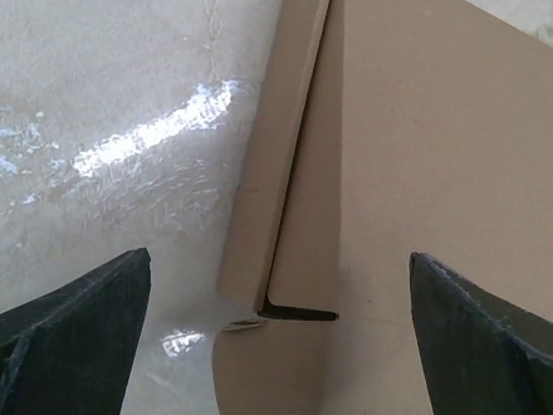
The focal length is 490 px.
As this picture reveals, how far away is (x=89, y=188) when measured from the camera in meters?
0.246

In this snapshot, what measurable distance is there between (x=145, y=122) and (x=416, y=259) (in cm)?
17.0

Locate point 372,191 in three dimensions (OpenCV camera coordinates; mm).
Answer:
(38, -6, 194)

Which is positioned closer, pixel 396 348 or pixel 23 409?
pixel 23 409

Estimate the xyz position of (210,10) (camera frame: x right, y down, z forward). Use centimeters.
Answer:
(-3.7, -10.9, 26.8)

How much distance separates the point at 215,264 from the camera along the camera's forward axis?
0.885ft

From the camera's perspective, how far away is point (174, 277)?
10.30 inches

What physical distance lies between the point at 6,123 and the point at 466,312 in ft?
0.725

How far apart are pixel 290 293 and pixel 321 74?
96mm

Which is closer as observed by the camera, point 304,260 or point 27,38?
point 304,260

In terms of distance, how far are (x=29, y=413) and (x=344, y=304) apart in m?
0.112

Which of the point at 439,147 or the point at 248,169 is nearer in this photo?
the point at 439,147

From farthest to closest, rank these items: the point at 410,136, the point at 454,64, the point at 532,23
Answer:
the point at 532,23 → the point at 454,64 → the point at 410,136

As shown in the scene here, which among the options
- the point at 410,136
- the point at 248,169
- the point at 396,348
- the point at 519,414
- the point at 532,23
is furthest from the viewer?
the point at 532,23

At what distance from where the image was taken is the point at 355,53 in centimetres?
20.7

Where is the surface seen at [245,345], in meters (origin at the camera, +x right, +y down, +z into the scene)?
(-0.013, 0.060, 0.220)

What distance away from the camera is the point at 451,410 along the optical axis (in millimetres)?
106

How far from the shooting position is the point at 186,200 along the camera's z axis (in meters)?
0.264

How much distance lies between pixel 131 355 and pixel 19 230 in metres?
0.130

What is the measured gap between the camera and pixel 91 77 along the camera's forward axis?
24.6cm

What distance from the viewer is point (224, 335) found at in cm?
24.6

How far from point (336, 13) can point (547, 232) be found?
0.149 m

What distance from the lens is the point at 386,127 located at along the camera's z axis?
0.205 meters
